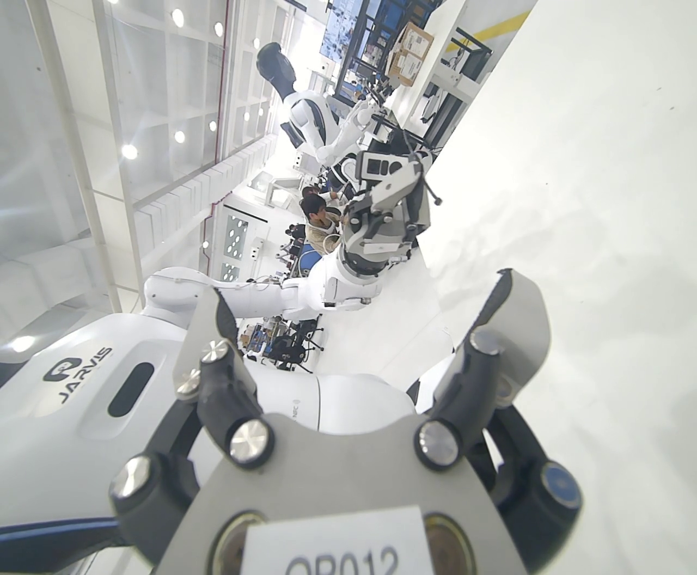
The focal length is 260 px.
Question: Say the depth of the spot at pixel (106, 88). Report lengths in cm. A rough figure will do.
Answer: 261 cm

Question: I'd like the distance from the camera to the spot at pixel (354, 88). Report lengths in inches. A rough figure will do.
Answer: 82 in

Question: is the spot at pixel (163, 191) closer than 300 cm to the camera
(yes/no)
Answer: No

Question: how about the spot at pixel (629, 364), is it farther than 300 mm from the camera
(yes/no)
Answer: No

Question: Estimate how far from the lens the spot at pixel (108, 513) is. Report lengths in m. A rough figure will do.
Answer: 0.27 m

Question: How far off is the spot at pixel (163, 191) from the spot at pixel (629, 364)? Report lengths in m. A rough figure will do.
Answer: 5.85 m

